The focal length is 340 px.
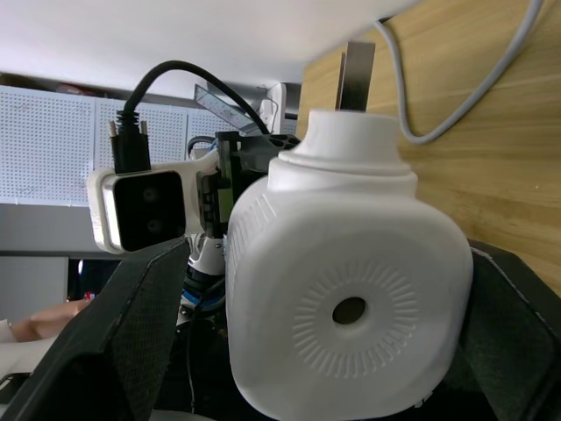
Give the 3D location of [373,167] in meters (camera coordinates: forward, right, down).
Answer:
(0.077, 0.021, -0.009)

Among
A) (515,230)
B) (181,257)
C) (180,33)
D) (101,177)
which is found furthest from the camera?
(180,33)

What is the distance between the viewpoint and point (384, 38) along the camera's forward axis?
0.390 meters

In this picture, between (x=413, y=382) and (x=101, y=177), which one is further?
(x=101, y=177)

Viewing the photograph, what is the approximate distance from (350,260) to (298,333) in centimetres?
2.1

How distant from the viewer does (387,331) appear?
0.082 m

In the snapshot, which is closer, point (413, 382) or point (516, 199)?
point (413, 382)

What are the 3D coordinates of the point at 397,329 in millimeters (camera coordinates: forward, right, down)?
(82, 28, 28)

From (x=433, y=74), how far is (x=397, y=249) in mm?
308

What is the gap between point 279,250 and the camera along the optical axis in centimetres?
7.1

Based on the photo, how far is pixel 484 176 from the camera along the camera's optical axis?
26.4cm

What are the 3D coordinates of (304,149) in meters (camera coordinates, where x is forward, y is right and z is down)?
(0.080, 0.006, -0.014)

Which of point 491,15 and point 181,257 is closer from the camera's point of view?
point 181,257

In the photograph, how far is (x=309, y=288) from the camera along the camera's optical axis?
0.075m

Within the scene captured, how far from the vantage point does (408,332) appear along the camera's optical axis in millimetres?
82

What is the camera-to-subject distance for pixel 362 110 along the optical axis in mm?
86

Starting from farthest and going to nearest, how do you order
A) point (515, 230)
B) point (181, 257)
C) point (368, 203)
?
point (515, 230), point (181, 257), point (368, 203)

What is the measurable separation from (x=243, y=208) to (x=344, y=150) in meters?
0.032

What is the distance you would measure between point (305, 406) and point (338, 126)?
0.218 ft

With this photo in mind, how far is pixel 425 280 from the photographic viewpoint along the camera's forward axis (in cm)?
7.7

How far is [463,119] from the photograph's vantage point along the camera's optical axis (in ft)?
0.939

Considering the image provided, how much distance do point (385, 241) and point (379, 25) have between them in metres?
0.402
